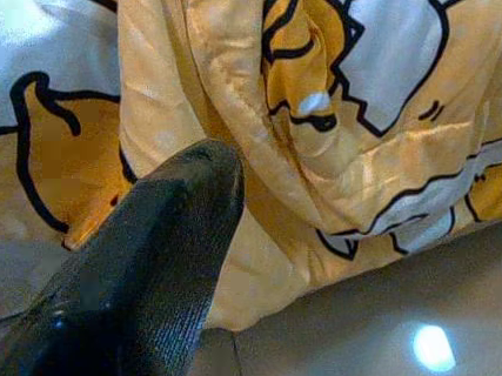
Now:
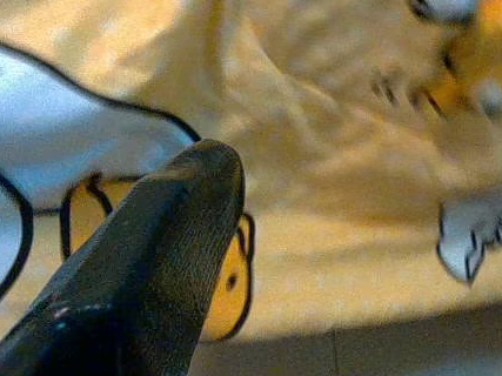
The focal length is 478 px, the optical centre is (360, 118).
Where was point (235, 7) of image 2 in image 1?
out of view
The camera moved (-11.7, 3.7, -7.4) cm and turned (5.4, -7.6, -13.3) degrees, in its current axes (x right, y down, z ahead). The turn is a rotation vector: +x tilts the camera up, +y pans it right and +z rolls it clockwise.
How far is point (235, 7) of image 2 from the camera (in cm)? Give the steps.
Same point in image 1: out of view, so can't triangulate
Depth by eye ≈ 31.6 cm
